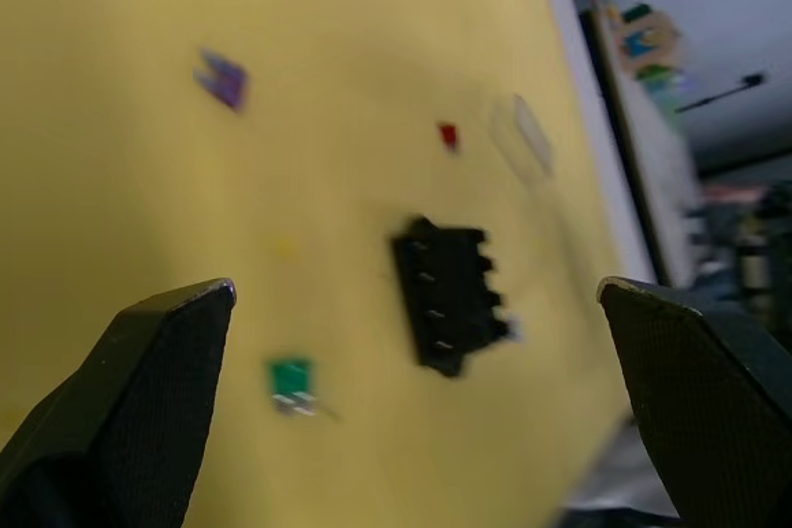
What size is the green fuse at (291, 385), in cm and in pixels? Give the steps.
Actual span ≈ 1.9 cm
Endpoints: (289, 359), (293, 410)
Span in the image = √((293 - 289)² + (410 - 359)²) = 51 px
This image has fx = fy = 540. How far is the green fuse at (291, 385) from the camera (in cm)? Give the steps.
Depth = focal length × actual span / span in the image = 540 × 1.9 / 51 = 20.1 cm
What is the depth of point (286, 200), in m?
0.22
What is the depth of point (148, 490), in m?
0.07
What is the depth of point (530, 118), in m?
0.47
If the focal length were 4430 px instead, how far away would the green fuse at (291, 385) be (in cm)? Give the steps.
Depth = focal length × actual span / span in the image = 4430 × 1.9 / 51 = 165.0 cm
